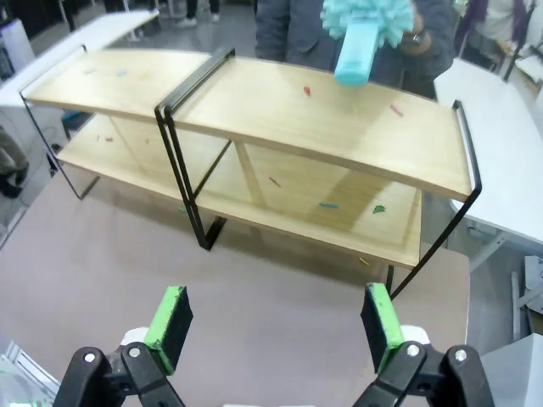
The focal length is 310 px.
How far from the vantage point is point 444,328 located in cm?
53.9

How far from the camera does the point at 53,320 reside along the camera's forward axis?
1.768 feet

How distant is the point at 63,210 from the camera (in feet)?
2.348

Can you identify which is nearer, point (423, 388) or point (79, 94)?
point (423, 388)

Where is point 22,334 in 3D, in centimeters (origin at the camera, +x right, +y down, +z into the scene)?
(-58.7, 29.3, 50.6)

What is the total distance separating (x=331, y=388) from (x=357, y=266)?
26.1 centimetres

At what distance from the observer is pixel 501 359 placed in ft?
3.128

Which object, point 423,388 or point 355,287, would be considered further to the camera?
point 355,287

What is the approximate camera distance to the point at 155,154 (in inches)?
23.90

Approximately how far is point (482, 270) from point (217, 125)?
1.578 meters

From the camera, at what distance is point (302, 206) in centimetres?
52.5

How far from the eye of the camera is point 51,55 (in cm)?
148.1

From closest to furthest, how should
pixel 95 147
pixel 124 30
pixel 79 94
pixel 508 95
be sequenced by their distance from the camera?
pixel 79 94 < pixel 95 147 < pixel 508 95 < pixel 124 30

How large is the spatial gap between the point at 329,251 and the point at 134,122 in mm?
550

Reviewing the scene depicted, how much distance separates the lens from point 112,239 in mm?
666

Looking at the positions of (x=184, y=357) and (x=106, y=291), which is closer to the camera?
(x=184, y=357)

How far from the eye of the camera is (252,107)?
397 millimetres

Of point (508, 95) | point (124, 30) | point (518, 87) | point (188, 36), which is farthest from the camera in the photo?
point (188, 36)

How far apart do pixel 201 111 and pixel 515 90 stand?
165.4 cm

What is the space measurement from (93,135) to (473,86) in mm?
1492

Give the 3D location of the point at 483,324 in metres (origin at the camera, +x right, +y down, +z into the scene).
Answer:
(1.019, 0.552, 1.162)

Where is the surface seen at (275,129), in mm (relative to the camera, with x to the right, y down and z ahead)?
(4, -99, 370)

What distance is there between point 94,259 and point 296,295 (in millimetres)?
471
